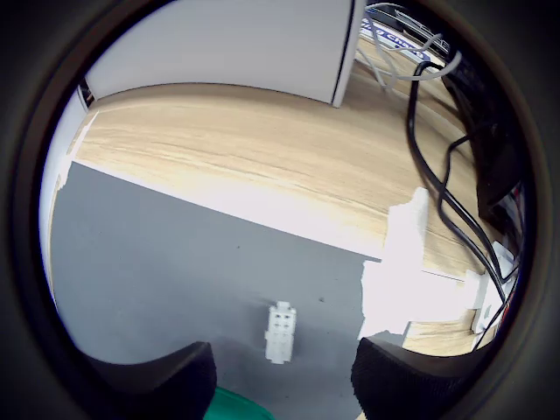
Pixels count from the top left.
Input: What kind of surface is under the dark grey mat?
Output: The mat is lying on a light, wood-grained tabletop.
Input: From this vantage point, how far off is the spot at <188, 215> in cm? Leave out the unit.
Output: 13.0
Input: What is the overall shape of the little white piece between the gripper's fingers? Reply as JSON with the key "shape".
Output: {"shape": "rectangular block"}
Input: Depth check: which is nearer the camera, the spot at pixel <280, 332> or the spot at <179, 265>?
Output: spot at pixel <280, 332>
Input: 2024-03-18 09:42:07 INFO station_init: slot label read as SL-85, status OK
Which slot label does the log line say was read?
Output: The slot label was read as SL-85.
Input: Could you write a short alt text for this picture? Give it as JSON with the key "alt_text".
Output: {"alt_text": "Fisheye view of two dark gripper fingers near a small white piece, with cables off to the right"}
